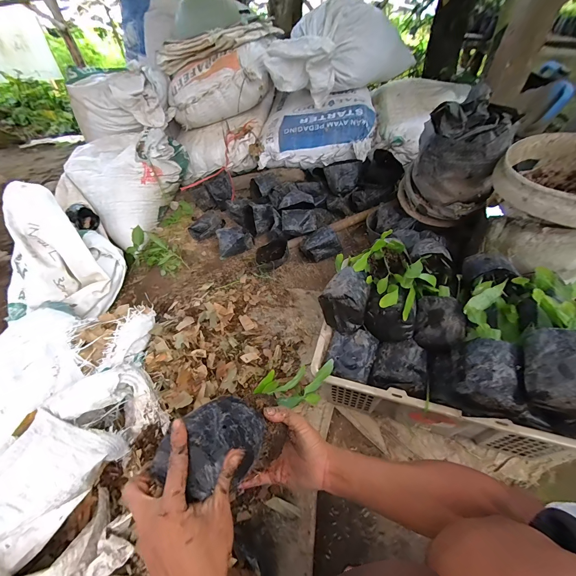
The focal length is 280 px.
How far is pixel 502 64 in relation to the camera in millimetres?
1014

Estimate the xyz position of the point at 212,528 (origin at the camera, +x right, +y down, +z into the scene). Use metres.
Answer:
(-0.074, 0.234, 0.274)

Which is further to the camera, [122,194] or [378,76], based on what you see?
[378,76]

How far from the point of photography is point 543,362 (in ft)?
1.291

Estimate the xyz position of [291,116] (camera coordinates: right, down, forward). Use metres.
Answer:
(0.012, -0.695, 1.140)

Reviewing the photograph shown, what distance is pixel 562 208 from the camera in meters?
0.504

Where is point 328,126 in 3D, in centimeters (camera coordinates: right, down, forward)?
(15.1, -60.6, 106.0)

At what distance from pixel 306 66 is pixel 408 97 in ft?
1.559

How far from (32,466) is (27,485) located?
24 millimetres

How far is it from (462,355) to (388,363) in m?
0.121

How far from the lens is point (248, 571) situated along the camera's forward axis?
0.415m

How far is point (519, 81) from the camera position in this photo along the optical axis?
103.3 cm

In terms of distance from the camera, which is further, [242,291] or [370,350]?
[242,291]

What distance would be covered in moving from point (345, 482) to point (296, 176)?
1029mm

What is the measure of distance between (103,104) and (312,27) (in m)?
0.823

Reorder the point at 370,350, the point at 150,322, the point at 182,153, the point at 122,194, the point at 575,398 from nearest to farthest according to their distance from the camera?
the point at 575,398
the point at 370,350
the point at 150,322
the point at 122,194
the point at 182,153

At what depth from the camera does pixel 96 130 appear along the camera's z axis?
1.100 meters

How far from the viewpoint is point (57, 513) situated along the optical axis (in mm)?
464

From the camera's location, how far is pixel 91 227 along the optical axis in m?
0.980

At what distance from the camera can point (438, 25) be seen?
5.320 feet

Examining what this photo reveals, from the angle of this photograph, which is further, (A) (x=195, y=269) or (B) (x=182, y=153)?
(B) (x=182, y=153)

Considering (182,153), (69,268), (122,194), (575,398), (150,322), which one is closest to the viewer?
(575,398)

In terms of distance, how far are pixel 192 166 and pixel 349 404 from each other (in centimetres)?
112.0
